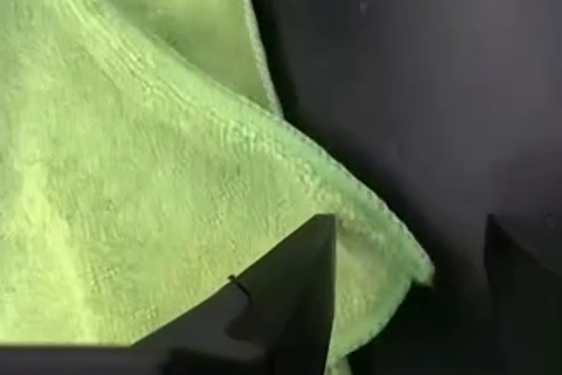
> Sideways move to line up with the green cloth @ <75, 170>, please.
8.9 centimetres left
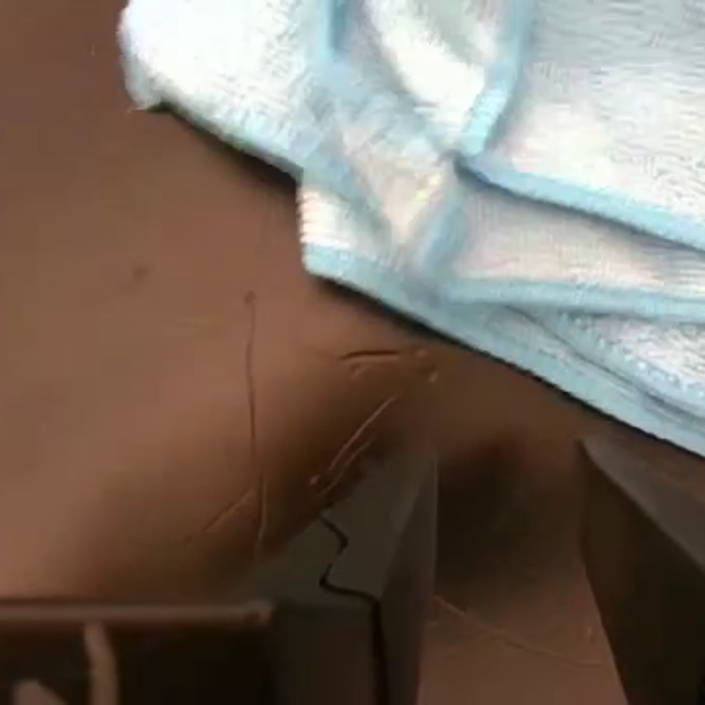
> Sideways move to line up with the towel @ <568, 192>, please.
1.2 centimetres right
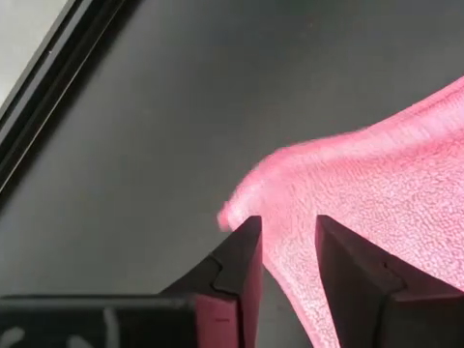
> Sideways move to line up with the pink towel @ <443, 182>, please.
8.0 centimetres right
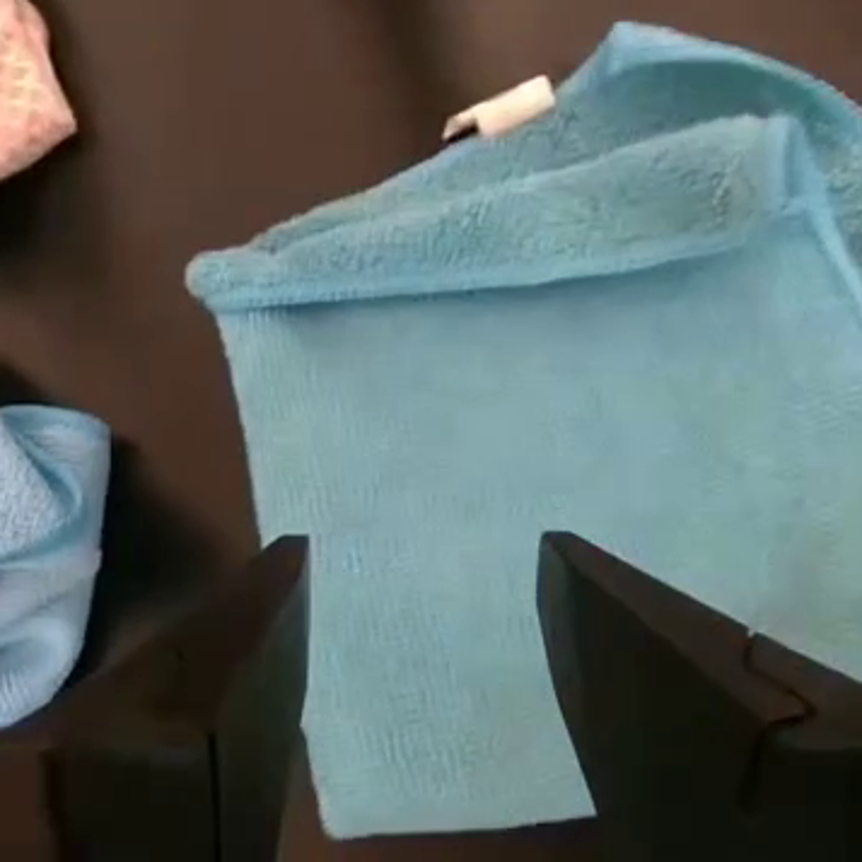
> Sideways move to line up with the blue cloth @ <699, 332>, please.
6.4 centimetres right
